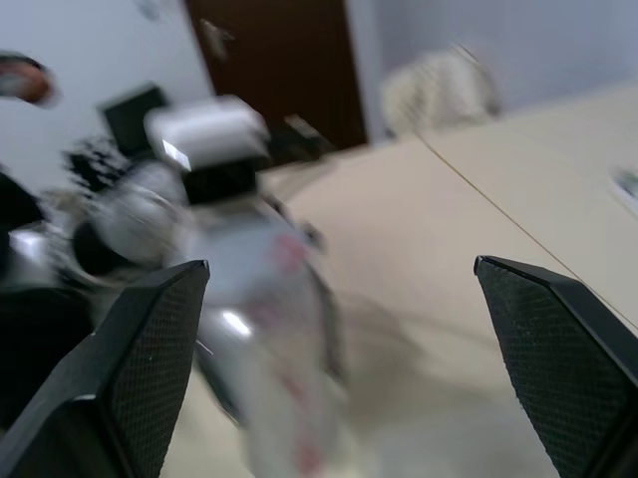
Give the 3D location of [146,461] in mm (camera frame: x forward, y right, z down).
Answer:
(65, -28, 37)

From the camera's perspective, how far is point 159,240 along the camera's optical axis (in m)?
0.295

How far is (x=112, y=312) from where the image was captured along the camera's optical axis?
2.77 inches

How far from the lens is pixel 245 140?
6.67 inches

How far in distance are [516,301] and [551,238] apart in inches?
14.28

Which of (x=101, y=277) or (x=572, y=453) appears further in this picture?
(x=101, y=277)

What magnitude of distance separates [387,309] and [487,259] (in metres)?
0.266

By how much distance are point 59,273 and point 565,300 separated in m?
0.339

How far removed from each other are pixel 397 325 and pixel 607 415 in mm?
286

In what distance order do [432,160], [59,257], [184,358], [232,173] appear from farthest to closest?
[432,160]
[59,257]
[232,173]
[184,358]

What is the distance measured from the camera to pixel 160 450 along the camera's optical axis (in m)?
0.071

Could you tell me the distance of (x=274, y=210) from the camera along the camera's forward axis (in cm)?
20.6

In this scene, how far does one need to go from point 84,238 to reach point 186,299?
249 millimetres

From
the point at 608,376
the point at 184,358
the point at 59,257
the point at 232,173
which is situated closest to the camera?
the point at 608,376

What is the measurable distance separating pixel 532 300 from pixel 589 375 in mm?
18

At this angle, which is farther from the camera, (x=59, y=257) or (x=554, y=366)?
(x=59, y=257)

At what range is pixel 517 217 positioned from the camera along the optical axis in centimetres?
42.9

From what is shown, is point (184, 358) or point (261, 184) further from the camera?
point (261, 184)

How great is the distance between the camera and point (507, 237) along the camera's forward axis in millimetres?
404

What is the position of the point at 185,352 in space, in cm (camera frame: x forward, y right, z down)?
(8.6, -2.8, 2.5)

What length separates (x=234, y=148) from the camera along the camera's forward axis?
169 millimetres

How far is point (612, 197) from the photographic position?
0.420 m

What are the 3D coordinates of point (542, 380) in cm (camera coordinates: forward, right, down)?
(7.4, 4.3, 2.7)
